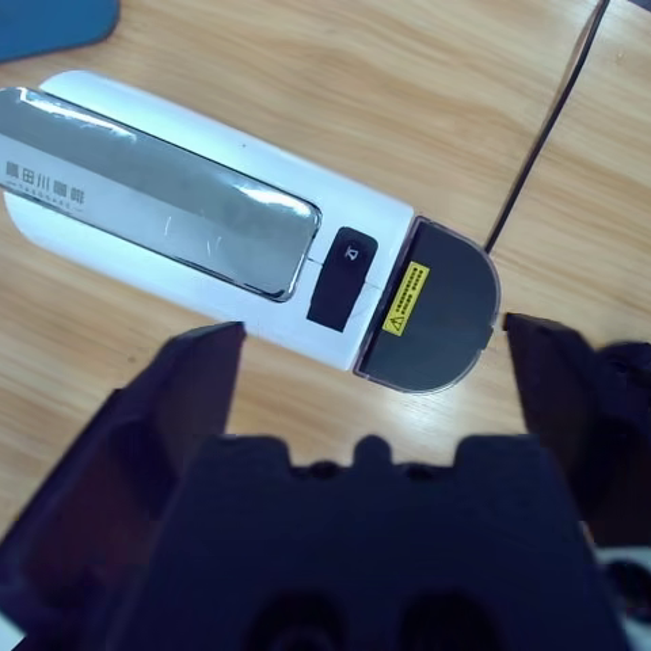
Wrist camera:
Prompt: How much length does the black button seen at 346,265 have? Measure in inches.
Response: 1.9 inches

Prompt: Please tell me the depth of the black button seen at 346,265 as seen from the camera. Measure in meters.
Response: 0.189 meters

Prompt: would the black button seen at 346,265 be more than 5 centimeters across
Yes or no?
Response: no

